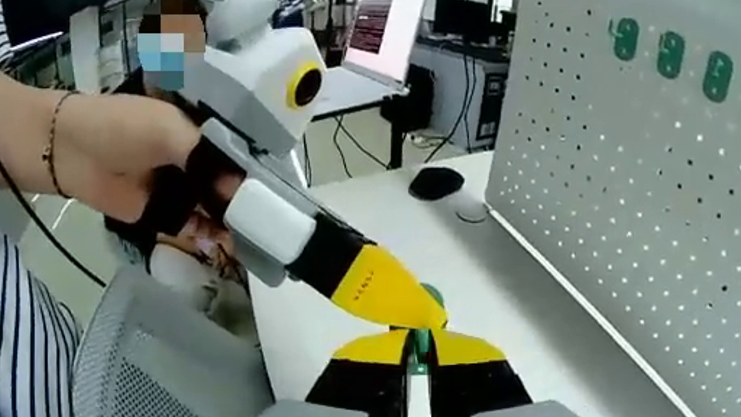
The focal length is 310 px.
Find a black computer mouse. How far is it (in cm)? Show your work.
Pixel: (436, 181)
Endpoints: (410, 183), (462, 183)
Apparent size = 462 - 410 = 52 px
Actual size ≈ 9.5 cm
Depth = focal length * actual size / apparent size = 310 * 9.5 / 52 = 56.6 cm
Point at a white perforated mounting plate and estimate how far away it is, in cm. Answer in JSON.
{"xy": [607, 193], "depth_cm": 29.3}
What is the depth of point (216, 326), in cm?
24.1
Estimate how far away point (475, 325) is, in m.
0.32
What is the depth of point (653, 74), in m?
0.21
